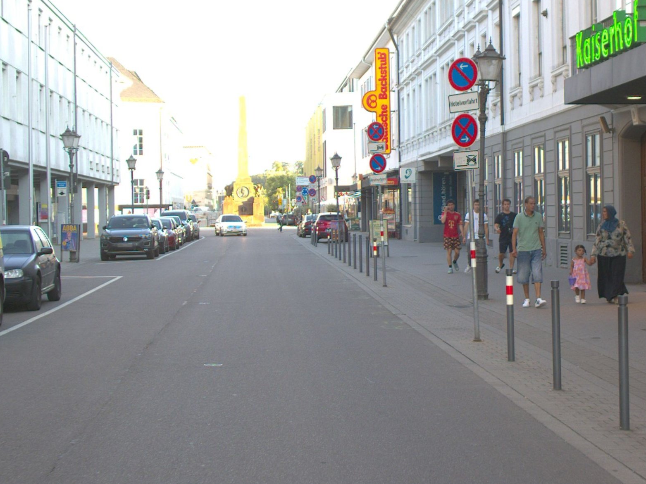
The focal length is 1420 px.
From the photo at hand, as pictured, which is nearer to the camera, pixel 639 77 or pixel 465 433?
pixel 465 433

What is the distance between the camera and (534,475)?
334 inches

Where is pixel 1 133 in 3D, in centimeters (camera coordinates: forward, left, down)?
(5109, 1157, -390)

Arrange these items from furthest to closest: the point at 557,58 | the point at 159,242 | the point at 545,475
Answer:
the point at 159,242 → the point at 557,58 → the point at 545,475

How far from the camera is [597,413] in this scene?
11.0 metres

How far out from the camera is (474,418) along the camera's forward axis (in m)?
10.7

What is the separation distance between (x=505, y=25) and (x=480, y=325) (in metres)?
26.4

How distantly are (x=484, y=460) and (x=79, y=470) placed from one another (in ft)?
8.26

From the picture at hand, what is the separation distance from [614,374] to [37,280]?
12.2 m

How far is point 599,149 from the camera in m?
32.2

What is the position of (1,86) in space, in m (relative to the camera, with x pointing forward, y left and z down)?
(52.78, 11.99, -5.73)

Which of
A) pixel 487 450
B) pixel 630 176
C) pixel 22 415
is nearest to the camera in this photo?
pixel 487 450

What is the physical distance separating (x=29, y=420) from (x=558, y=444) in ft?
13.0

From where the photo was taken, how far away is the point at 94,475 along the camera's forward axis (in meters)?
8.36

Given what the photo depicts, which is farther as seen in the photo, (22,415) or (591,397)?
(591,397)

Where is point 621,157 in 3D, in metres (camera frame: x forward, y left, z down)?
(30.09, -6.35, -1.78)

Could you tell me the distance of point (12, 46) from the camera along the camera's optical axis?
53.7 metres

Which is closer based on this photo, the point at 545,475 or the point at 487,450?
the point at 545,475

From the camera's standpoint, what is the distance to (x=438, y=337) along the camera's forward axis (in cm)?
1754

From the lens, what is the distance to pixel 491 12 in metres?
46.1

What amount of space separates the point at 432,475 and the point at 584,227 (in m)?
25.9

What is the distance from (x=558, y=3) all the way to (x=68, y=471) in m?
29.6

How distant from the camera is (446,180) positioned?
65899 millimetres
